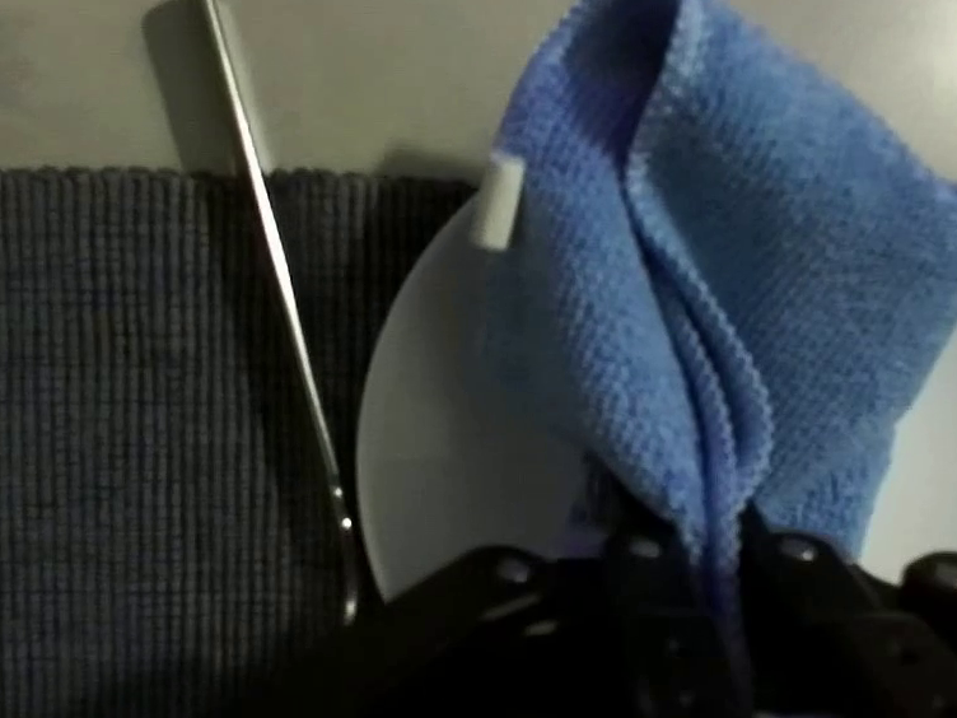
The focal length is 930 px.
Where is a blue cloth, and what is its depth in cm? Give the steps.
Location: (736, 276)
Edge pixels: (498, 138), (892, 431)
Apparent span = √((892 - 498)² + (431 - 138)²) = 491 px
True span ≈ 8.1 cm
Depth = focal length · true span / apparent span = 930 · 8.1 / 491 = 15.3 cm
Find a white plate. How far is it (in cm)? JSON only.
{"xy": [470, 476], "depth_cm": 18.4}
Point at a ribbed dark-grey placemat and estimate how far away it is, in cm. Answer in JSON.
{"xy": [12, 540], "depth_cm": 18.6}
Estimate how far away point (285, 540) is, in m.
0.189
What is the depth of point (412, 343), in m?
0.180
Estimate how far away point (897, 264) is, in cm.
14.5
